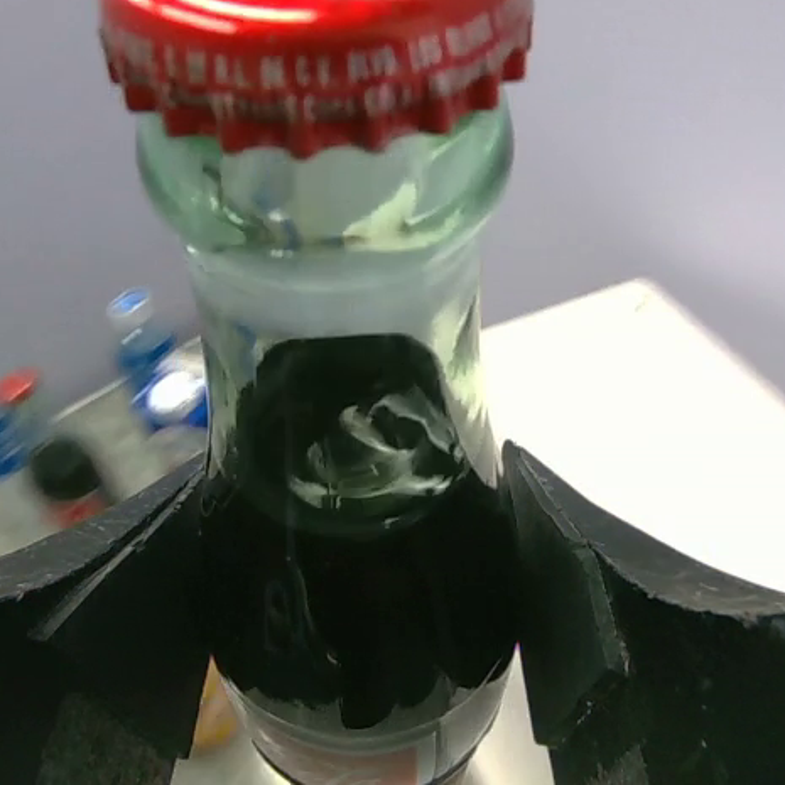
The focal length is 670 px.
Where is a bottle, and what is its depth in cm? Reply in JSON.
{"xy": [147, 341], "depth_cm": 66.6}
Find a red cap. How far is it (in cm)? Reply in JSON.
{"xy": [297, 63], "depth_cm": 6.3}
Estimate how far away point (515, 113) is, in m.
0.508
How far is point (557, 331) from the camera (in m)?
0.417
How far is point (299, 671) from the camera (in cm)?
10.4
